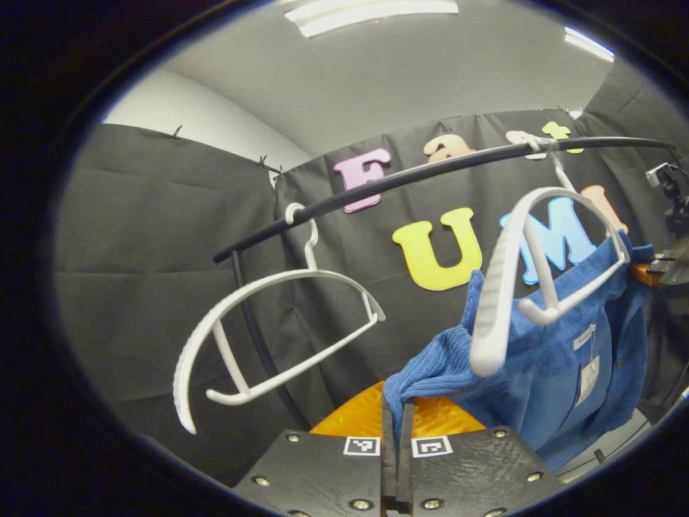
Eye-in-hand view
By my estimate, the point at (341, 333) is 0.89 m from the camera.
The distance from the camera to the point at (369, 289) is 0.89 m.
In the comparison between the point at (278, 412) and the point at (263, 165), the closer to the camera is the point at (278, 412).
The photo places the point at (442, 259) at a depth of 0.79 m.
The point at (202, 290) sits 0.68 m from the camera.
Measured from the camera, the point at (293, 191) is 1.17 m away.
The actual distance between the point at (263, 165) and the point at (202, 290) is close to 0.93 m.
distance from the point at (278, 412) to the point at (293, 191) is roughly 1.17 m
